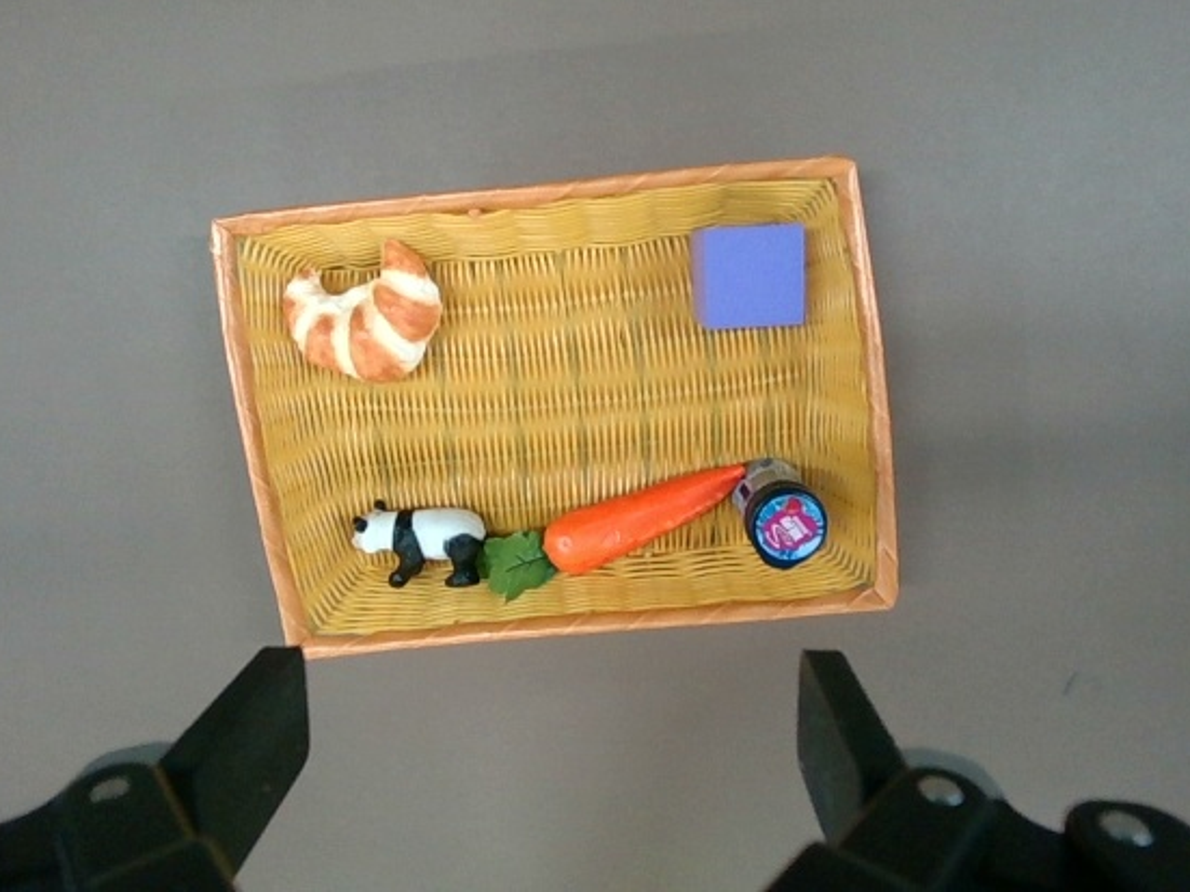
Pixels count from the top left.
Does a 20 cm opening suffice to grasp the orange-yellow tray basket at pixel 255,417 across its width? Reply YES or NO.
NO

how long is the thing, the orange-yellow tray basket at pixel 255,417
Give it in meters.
0.397 m

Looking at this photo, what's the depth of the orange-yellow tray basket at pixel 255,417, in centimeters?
52.5 cm

